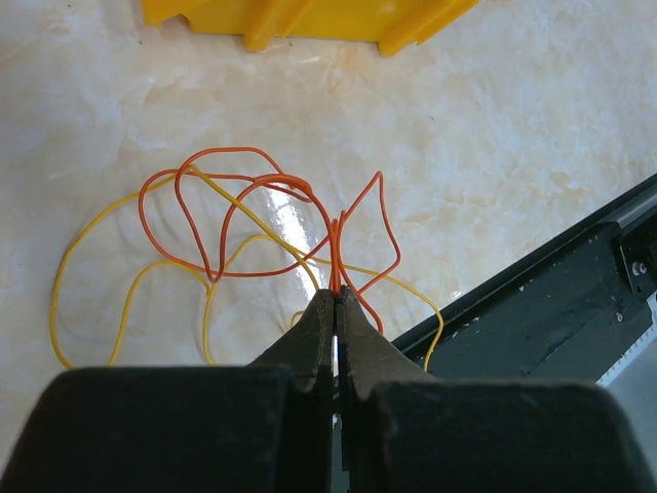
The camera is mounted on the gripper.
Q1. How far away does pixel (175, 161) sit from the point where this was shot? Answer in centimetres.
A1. 20.2 centimetres

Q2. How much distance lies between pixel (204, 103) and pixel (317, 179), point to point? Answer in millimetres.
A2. 74 millimetres

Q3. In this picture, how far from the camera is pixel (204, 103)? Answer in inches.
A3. 8.2 inches

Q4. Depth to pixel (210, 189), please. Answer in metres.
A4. 0.210 metres

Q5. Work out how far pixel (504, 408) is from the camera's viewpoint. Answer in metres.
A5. 0.032 metres

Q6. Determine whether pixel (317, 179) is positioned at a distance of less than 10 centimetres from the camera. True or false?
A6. False

